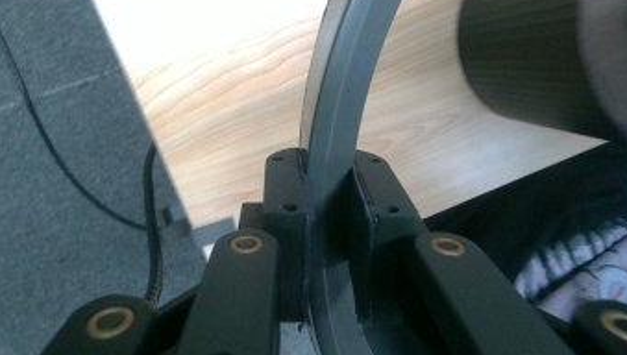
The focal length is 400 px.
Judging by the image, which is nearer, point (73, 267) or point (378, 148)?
point (378, 148)

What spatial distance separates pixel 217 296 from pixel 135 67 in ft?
1.134

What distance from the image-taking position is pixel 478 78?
0.410m

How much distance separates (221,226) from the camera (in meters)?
0.407

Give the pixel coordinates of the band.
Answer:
(330, 174)

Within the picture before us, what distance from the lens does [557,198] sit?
0.488 metres

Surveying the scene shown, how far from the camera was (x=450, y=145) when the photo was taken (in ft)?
1.462

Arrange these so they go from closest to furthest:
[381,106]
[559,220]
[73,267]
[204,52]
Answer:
[204,52] < [381,106] < [559,220] < [73,267]

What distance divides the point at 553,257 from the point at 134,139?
2.865 feet

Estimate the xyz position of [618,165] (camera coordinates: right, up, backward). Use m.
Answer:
(0.361, 0.015, -0.499)

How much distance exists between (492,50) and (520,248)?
0.240 metres

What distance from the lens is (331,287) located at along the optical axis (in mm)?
99

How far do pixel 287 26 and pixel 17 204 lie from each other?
910 mm

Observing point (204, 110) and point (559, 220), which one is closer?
point (204, 110)

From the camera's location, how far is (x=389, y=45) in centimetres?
40.3

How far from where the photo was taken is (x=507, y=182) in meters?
0.475

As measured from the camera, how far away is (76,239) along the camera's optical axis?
0.975 meters

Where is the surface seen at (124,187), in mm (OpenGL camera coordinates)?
(-474, -25, -972)
